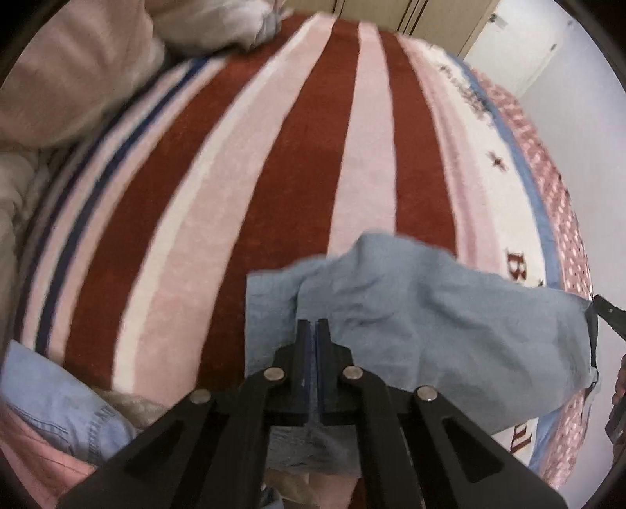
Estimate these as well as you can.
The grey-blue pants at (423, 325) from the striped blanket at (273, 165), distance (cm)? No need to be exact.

Roughly 20 centimeters.

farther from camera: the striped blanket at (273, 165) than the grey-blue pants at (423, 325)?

Yes.

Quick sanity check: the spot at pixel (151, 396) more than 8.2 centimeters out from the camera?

Yes.

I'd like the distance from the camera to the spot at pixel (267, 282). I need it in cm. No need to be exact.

Roughly 17 centimeters.

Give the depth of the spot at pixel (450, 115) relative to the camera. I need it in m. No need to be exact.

Roughly 0.32 meters.

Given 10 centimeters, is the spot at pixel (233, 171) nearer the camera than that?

No.

